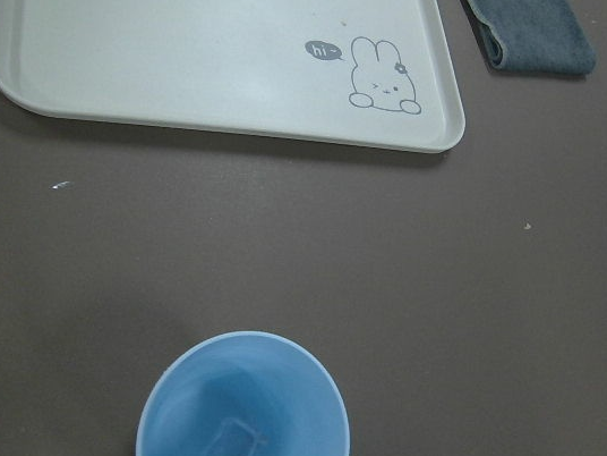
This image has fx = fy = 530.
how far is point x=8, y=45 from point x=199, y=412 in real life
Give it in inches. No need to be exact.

9

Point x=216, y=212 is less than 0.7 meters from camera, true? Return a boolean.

True

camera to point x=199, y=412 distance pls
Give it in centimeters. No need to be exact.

25

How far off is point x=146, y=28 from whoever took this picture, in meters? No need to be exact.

0.33

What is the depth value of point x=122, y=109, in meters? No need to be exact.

0.30

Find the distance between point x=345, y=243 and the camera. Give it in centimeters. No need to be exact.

32

